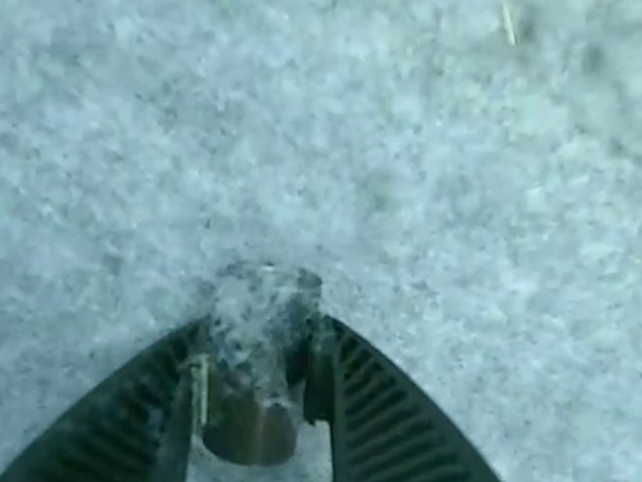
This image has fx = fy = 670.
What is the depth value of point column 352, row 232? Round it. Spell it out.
Thirteen centimetres

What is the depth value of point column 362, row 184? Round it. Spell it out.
Thirteen centimetres

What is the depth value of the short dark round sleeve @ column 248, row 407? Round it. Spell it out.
Eleven centimetres

